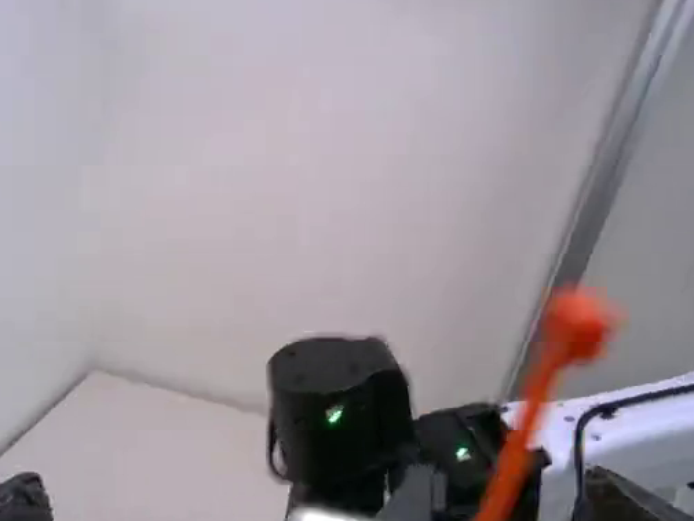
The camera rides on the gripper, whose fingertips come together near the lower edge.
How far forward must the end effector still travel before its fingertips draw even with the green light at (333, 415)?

5.6 inches

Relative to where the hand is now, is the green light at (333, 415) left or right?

Right

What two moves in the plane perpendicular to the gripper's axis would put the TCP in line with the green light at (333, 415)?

Right 0.4 inches and down 3.6 inches

